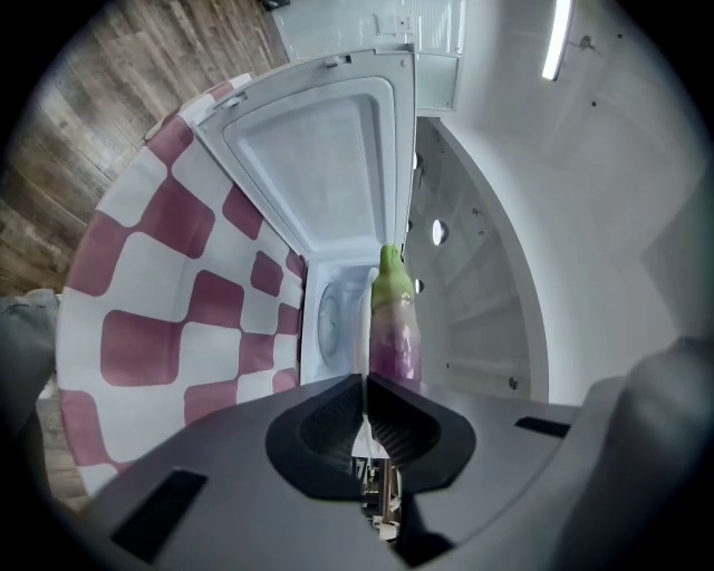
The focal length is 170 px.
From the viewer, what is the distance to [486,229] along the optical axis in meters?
2.945

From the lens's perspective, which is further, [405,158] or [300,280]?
[300,280]

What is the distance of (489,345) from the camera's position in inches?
119.85

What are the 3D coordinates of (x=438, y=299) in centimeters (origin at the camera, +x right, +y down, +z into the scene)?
(275.7, 37.6, 545.9)

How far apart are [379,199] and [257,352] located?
318mm

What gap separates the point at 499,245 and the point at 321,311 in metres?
3.704

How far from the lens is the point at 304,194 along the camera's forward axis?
22.8 cm

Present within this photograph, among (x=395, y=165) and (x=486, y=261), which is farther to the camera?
(x=486, y=261)

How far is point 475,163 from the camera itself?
4.804ft

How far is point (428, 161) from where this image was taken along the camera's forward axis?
188.00 inches

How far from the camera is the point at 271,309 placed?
0.979ft

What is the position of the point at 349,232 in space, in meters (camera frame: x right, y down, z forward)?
(-0.018, -0.110, 0.321)

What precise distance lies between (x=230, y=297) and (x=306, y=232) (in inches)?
7.27

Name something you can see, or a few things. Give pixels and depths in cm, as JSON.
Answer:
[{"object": "eggplant", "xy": [393, 323], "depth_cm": 11.1}]

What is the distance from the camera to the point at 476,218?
3.209m

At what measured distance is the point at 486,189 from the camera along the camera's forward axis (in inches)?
54.14

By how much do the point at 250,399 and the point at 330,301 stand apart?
311 millimetres

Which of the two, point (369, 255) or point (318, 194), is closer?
point (318, 194)
